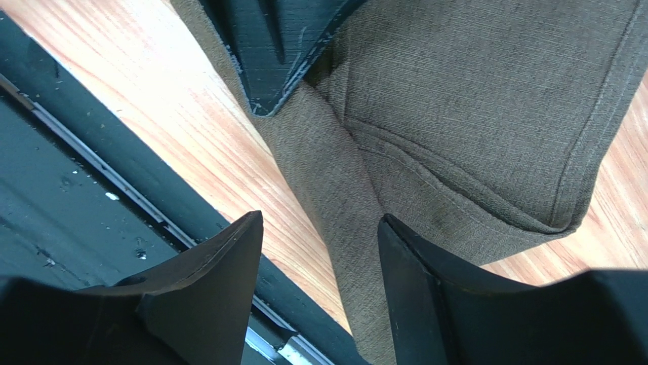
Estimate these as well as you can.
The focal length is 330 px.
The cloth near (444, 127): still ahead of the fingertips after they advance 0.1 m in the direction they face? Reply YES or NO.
NO
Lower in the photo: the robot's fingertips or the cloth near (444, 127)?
The robot's fingertips
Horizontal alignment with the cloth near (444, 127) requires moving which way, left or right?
Right
